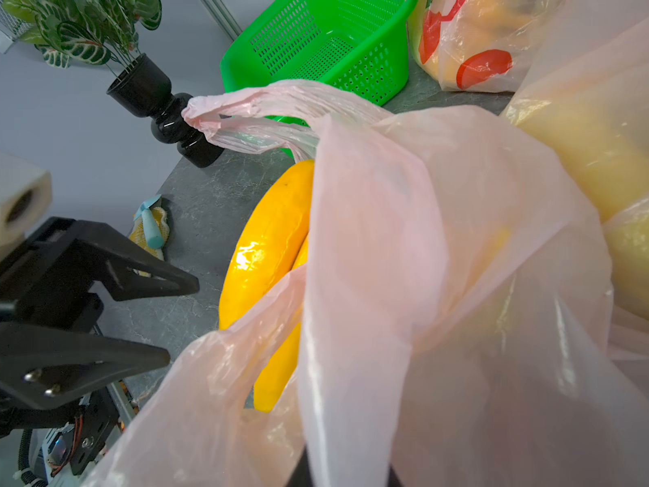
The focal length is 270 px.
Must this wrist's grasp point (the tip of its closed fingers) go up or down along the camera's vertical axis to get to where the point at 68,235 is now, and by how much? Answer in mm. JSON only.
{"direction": "up", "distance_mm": 53}

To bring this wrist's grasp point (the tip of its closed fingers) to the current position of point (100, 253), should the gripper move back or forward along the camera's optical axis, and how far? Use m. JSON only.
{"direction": "forward", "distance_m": 0.100}

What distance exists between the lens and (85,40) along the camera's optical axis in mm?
413

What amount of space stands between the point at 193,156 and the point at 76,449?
45.9cm

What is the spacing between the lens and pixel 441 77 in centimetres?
29.4

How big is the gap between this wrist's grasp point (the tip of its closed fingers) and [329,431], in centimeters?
3.3

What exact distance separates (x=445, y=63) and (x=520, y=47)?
0.224 ft

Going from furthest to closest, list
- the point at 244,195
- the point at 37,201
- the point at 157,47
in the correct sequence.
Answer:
1. the point at 157,47
2. the point at 244,195
3. the point at 37,201

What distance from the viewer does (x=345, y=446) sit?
0.064 m

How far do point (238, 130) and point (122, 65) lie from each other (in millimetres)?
459

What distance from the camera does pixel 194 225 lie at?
0.500 meters

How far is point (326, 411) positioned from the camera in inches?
2.60

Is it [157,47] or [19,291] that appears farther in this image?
[157,47]

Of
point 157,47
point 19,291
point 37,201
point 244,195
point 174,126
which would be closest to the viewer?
point 37,201

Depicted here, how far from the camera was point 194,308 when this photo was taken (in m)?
0.395

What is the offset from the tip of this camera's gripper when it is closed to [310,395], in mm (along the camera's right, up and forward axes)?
(-10, 14, -28)

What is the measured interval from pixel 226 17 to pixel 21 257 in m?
0.781

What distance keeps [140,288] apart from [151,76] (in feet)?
1.389

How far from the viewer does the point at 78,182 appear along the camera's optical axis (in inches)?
23.22

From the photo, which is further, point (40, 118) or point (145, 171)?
point (145, 171)

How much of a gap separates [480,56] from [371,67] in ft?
0.381

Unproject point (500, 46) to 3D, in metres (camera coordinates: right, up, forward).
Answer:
(0.167, 0.174, 0.243)

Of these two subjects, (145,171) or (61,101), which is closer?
(61,101)

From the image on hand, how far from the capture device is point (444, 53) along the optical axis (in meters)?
0.272

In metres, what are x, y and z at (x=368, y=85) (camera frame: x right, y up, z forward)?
(0.056, 0.183, 0.331)

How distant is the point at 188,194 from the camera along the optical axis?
0.571 meters

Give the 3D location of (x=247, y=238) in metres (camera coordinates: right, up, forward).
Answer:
(-0.040, 0.003, 0.147)
